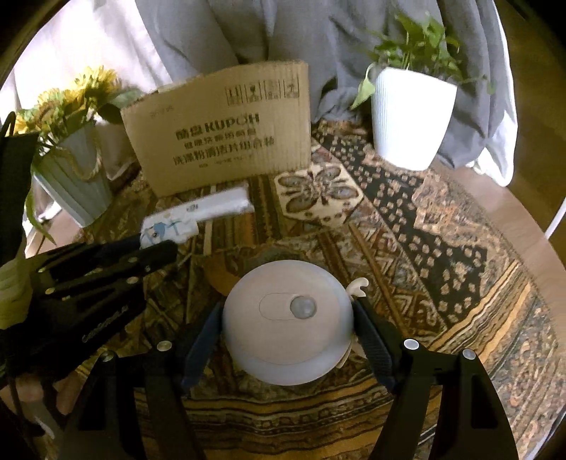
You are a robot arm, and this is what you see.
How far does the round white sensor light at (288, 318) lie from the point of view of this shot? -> 3.8 in
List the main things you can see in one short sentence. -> A round white object held by black gripper fingers, a cardboard box, a white packet, a potted green plant, yellow flowers in a grey container, a black robot arm, a patterned cloth and grey and white curtains are in view.
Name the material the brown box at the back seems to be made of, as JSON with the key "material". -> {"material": "cardboard"}
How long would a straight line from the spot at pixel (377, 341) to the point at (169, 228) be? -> 6.3 in
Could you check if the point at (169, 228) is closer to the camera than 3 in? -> nope
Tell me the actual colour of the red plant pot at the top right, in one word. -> White
